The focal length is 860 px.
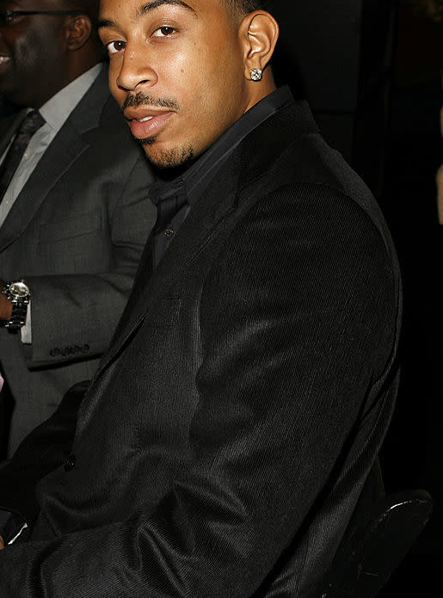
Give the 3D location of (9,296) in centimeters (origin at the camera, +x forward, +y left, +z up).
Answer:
(177, 44, 1)

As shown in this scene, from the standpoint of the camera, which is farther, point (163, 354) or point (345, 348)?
point (163, 354)

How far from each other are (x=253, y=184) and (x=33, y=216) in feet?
3.31

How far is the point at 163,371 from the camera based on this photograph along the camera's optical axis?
3.45 ft

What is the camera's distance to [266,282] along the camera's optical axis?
0.90 m

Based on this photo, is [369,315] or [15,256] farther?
[15,256]

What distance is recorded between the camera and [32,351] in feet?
6.08

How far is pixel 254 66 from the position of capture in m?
1.24

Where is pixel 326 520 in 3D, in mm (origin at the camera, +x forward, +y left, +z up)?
(1033, -125, -266)

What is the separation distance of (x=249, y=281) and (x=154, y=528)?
0.29m

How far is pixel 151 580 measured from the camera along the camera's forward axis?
0.93m

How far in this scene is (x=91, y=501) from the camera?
1.17 metres

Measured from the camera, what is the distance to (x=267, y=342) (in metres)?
0.88

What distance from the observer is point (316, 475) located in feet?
2.95

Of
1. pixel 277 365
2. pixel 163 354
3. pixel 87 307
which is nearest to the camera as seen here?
pixel 277 365

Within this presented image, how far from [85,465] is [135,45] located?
59cm

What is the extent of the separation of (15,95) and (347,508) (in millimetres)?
1597

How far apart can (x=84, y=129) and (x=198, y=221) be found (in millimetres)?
994

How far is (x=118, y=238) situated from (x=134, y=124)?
0.72 meters

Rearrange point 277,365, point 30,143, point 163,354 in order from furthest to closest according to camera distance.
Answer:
point 30,143, point 163,354, point 277,365

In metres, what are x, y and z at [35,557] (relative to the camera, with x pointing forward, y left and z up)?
(1.03, 0.22, -0.31)

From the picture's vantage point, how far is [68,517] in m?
1.22
